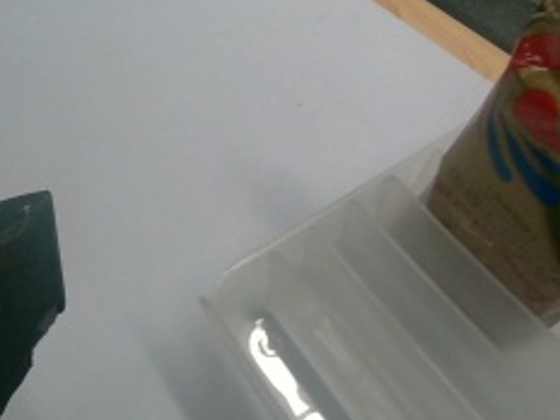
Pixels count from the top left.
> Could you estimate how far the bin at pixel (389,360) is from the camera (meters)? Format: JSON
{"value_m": 0.276}
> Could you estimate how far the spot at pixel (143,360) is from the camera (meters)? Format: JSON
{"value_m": 0.275}
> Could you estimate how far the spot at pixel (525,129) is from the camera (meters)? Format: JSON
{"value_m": 0.168}
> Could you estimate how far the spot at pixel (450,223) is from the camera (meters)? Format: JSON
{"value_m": 0.235}
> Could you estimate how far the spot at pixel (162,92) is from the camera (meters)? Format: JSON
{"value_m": 0.374}
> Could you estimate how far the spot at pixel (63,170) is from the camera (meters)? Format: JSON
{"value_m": 0.335}
